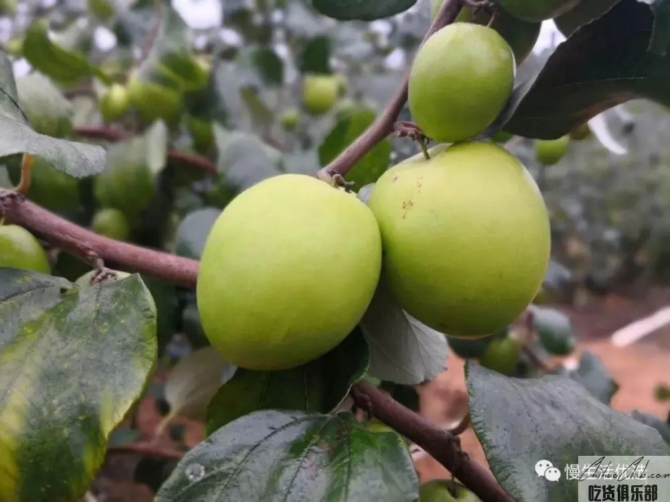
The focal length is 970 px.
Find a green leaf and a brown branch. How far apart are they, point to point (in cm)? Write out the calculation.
Green leaf: at (293, 385), depth ≈ 25.4 cm
Brown branch: at (171, 153), depth ≈ 48.2 cm
Difference across the image ≈ 10.9 cm
Depth difference = 48.2 - 25.4 = 22.8 cm
Straight-line distance = sqrt(difference across the image^2 + depth difference^2) = sqrt(10.9^2 + 22.8^2) = 25.3 cm
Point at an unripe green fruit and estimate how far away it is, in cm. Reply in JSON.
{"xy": [287, 272], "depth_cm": 21.8}
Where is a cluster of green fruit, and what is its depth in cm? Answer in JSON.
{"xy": [400, 231], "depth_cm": 23.3}
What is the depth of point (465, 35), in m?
0.236
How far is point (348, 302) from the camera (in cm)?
22.4
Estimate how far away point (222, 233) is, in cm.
22.9
